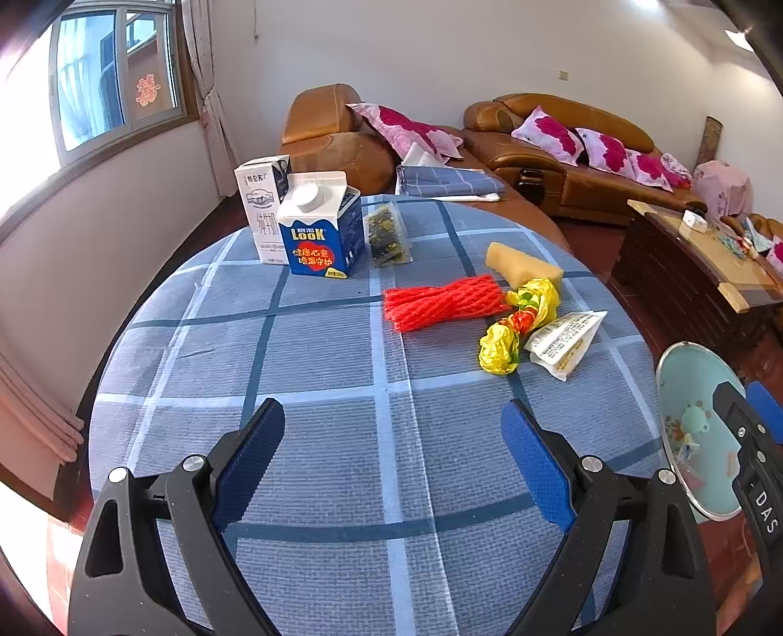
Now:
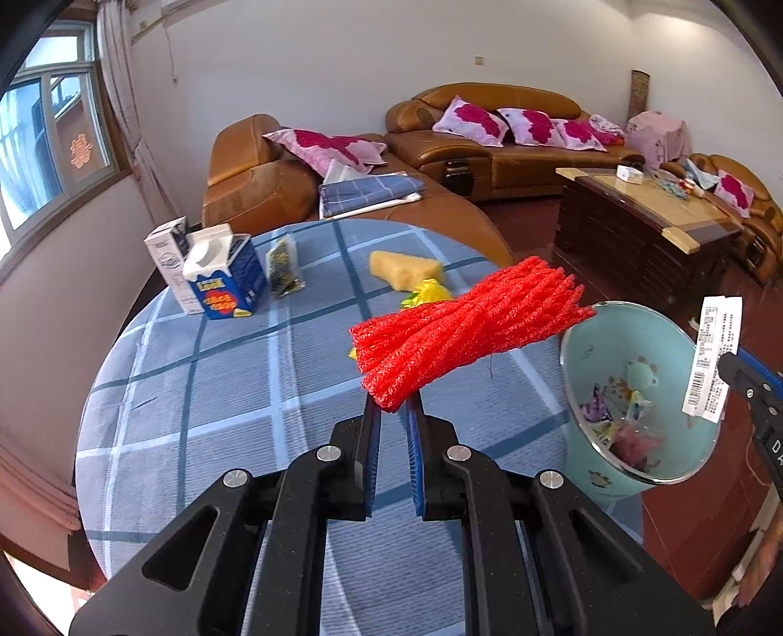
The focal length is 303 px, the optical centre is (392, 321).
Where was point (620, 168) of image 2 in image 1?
[687, 212]
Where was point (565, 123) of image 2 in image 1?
[638, 155]
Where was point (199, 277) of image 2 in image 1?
[297, 223]
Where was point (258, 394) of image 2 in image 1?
[355, 369]
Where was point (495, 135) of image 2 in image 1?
[571, 153]
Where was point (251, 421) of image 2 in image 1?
[346, 400]
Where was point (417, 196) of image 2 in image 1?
[496, 197]
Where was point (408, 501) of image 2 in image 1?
[531, 511]
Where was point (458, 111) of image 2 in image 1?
[538, 122]
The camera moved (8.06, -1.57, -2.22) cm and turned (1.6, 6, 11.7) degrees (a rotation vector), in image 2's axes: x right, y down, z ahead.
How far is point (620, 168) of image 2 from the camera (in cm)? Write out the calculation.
Match in image 1: (687, 212)
Lens distortion: too large to triangulate
Estimated depth ≈ 108.4 cm
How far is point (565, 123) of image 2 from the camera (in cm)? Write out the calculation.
Match in image 1: (638, 155)
Lens distortion: too large to triangulate
Estimated depth ≈ 184.9 cm
